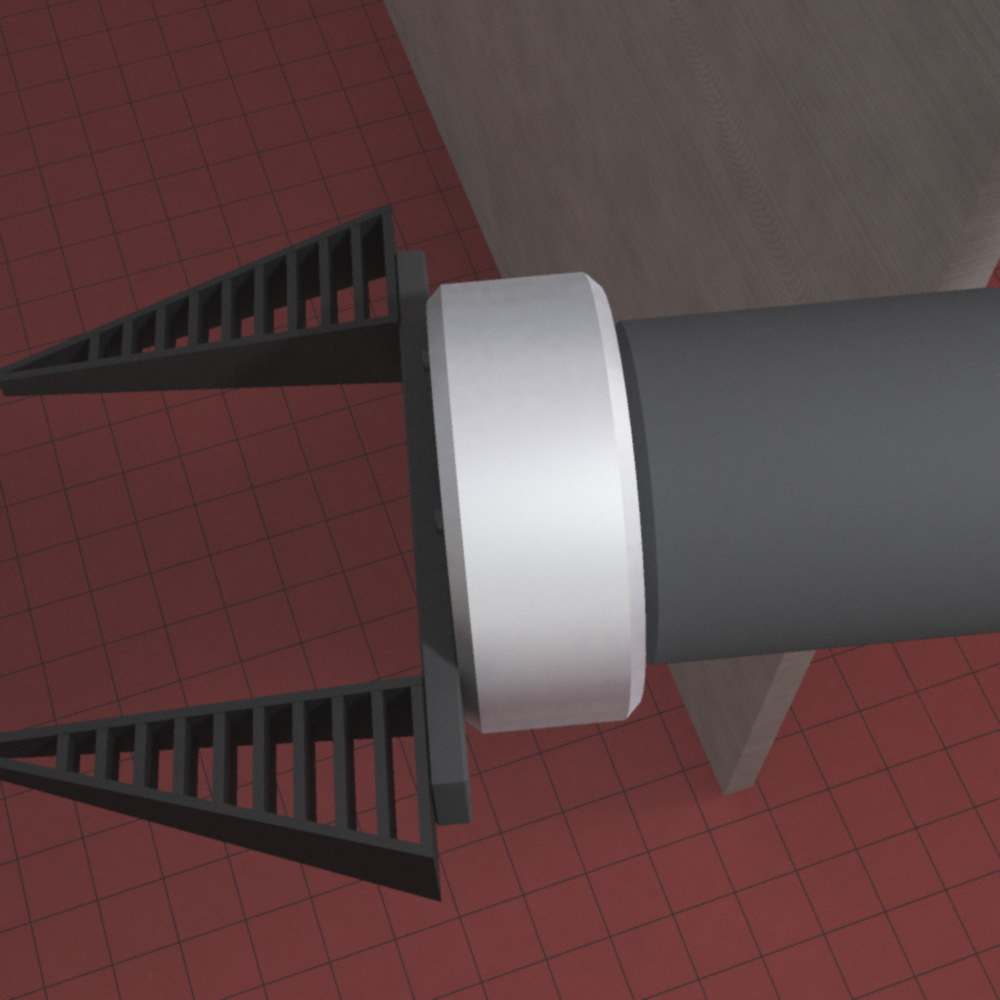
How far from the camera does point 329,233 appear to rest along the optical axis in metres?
0.318

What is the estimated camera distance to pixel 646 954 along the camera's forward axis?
3.225ft

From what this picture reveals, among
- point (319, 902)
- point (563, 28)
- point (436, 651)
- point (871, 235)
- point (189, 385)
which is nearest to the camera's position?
point (436, 651)

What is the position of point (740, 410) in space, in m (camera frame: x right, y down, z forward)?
(0.039, -0.014, 0.261)

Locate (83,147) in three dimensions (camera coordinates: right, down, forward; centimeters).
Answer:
(-33.0, -27.9, 127.7)

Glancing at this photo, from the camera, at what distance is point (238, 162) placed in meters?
1.271

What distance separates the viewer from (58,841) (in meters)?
1.013

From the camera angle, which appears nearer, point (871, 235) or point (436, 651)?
point (436, 651)

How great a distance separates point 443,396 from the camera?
0.833 ft

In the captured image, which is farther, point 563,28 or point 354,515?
point 354,515

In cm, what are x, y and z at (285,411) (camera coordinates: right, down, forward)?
(-15.5, -6.4, 116.3)

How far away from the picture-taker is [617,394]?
0.831 feet

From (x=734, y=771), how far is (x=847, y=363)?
753 mm

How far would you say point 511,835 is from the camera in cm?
101.7

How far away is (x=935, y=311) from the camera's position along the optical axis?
0.896 ft

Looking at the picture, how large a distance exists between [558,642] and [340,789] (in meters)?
0.041

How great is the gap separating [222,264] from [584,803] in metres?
0.498

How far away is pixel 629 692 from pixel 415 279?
3.71 inches

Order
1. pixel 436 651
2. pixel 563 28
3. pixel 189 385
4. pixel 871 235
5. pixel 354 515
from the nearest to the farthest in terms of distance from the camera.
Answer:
pixel 436 651 < pixel 189 385 < pixel 871 235 < pixel 563 28 < pixel 354 515

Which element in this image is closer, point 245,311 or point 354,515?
point 245,311

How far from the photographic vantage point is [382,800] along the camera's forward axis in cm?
24.8

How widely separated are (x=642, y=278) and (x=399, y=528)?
12.61 inches

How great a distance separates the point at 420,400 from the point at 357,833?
84 mm
